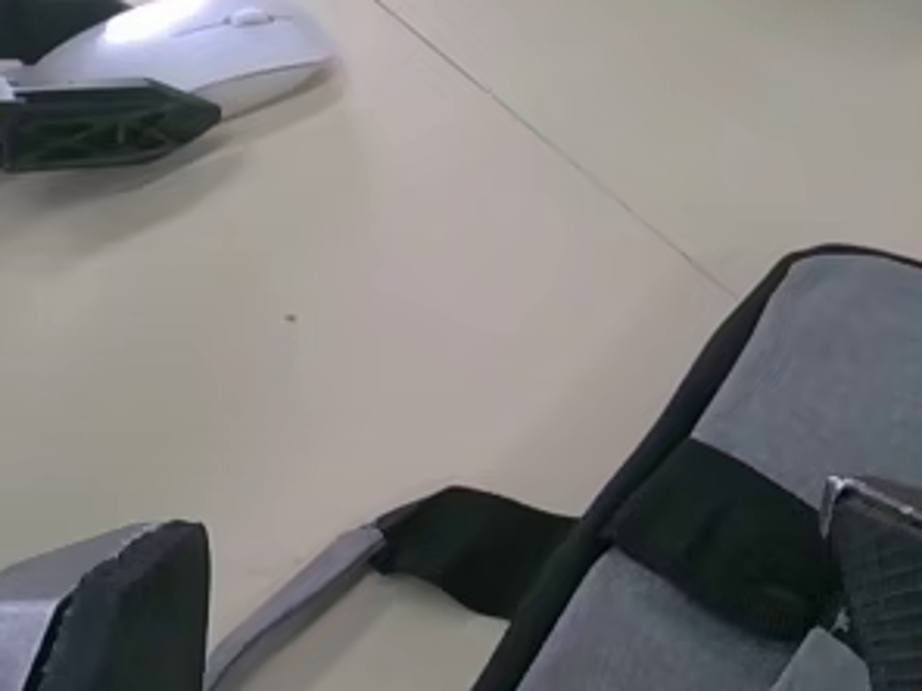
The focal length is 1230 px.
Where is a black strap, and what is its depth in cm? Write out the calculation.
Pixel: (714, 527)
Edges: (645, 482), (827, 602)
Apparent size = √((827 - 645)² + (602 - 482)²) = 218 px
True size ≈ 4.5 cm
Distance from the camera = focal length × true size / apparent size = 1230 × 4.5 / 218 = 25.4 cm
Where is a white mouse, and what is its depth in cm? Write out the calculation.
Pixel: (238, 51)
Edges: (48, 54), (334, 54)
Apparent size = 334 - 48 = 286 px
True size ≈ 10.1 cm
Distance from the camera = focal length × true size / apparent size = 1230 × 10.1 / 286 = 43.4 cm
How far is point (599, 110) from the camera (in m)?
0.44
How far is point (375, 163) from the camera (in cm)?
42.3
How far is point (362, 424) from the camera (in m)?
0.35
